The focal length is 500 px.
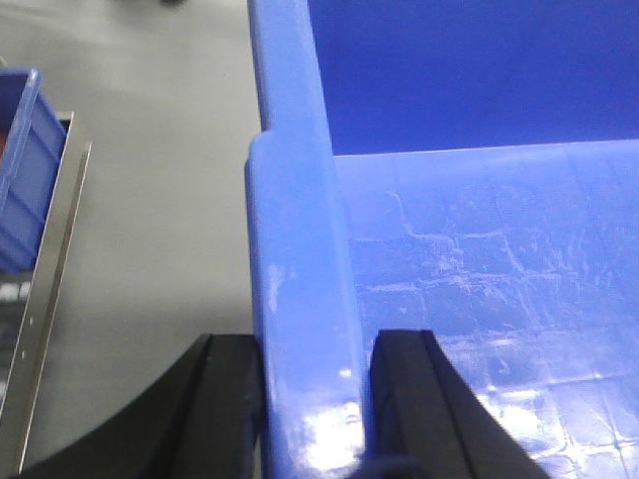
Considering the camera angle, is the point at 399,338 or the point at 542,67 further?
the point at 542,67

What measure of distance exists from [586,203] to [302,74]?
27.0cm

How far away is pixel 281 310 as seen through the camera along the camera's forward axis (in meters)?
0.11

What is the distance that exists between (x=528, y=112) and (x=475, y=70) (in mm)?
51

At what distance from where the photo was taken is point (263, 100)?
0.421ft

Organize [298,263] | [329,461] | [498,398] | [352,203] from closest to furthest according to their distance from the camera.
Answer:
1. [329,461]
2. [298,263]
3. [498,398]
4. [352,203]

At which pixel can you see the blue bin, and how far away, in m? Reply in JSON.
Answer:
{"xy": [480, 290], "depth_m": 0.298}

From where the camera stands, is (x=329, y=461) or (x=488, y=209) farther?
(x=488, y=209)

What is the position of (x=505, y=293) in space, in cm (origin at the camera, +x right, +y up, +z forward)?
(10.8, -3.2, 29.9)

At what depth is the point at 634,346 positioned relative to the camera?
0.28 meters

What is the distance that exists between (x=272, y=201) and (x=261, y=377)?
0.04 meters

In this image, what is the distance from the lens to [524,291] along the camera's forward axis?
11.84 inches

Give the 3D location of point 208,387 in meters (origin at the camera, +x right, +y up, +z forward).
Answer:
(-0.020, -0.026, 0.089)

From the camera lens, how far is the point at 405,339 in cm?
10.4

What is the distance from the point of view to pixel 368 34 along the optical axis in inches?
9.65

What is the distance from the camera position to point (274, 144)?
0.12 m

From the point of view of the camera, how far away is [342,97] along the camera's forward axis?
278 mm

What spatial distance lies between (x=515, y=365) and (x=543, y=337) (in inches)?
1.00
